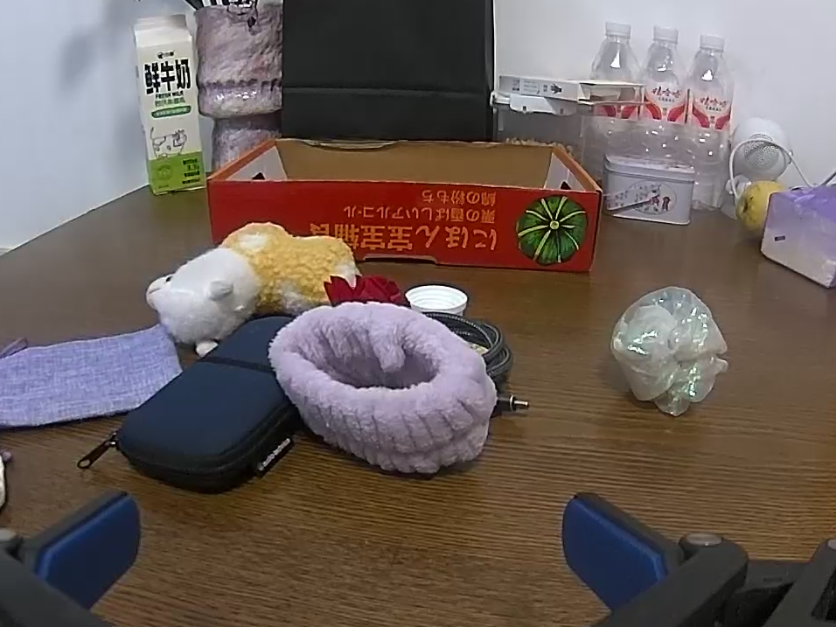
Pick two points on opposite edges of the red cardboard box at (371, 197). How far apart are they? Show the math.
Actual span ≈ 32.2 cm
Edge pixels: (207, 189), (599, 210)
Apparent span = √((599 - 207)² + (210 - 189)²) = 393 px
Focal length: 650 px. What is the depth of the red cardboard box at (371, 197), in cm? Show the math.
Depth = focal length × actual span / apparent span = 650 × 32.2 / 393 = 53.3 cm
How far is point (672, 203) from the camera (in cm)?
65.6
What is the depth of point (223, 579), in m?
0.233
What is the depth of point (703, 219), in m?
0.680
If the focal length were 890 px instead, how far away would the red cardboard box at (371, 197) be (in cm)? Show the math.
Depth = focal length × actual span / apparent span = 890 × 32.2 / 393 = 72.9 cm
